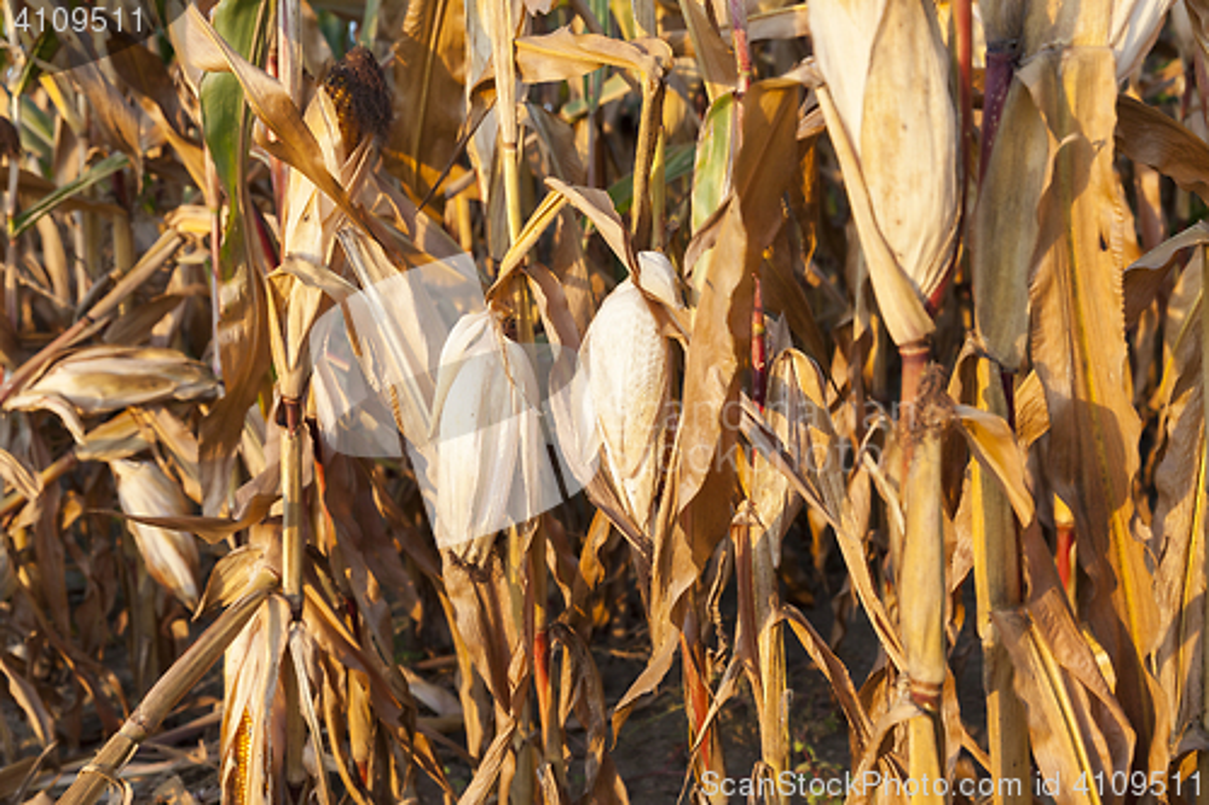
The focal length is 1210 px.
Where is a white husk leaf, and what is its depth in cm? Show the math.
Location: (487, 433)
Endpoints: (484, 313), (487, 533)
Size in pixels = sqrt((487 - 484)^2 + (533 - 313)^2) = 220 px
True size: about 17.3 cm
Depth = focal length * true size / size in pixels = 1210 * 17.3 / 220 = 95.2 cm
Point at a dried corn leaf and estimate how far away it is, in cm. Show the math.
Location: (1094, 363)
Endpoints: (1065, 54), (1147, 750)
Size in pixels = sqrt((1147 - 1065)^2 + (750 - 54)^2) = 701 px
True size: about 49.8 cm
Depth = focal length * true size / size in pixels = 1210 * 49.8 / 701 = 86.0 cm
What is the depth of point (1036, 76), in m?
0.82
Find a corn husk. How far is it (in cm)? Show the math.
Location: (632, 385)
Endpoints: (632, 518), (644, 252)
Size in pixels = sqrt((644 - 632)^2 + (518 - 252)^2) = 266 px
True size: about 19.7 cm
Depth = focal length * true size / size in pixels = 1210 * 19.7 / 266 = 89.6 cm
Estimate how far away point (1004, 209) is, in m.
0.83
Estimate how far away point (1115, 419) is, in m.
0.87
